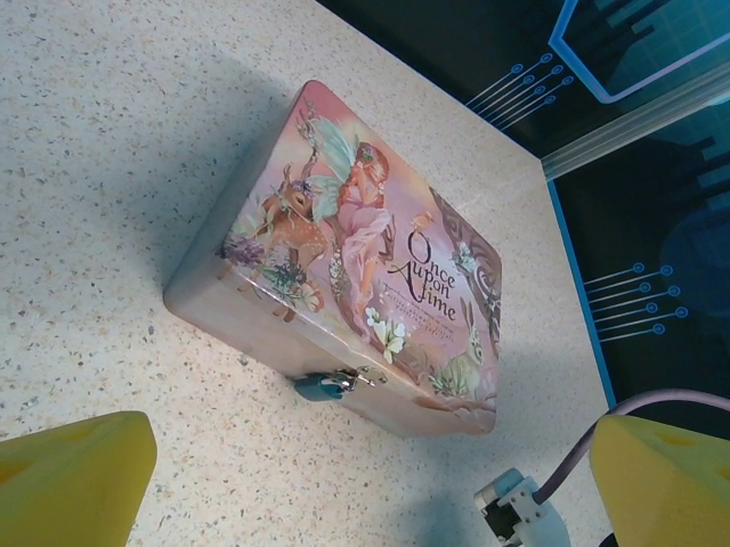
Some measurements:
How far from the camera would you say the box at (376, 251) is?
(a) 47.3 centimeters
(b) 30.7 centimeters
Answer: b
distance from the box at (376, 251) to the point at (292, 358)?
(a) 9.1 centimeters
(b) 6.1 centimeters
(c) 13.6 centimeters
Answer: a
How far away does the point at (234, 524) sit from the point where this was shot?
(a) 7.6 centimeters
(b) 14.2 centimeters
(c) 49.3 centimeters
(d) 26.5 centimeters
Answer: d
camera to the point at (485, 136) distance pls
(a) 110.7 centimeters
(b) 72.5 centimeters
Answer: b
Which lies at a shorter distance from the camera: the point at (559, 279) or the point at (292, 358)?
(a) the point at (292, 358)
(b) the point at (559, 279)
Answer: a
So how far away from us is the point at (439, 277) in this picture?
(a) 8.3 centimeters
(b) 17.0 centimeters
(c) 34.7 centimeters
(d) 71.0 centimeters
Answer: c
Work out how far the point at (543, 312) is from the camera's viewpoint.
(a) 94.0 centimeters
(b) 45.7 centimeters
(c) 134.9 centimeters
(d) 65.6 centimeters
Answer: d
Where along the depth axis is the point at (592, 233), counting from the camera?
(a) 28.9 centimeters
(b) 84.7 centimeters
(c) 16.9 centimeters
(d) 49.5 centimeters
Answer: b
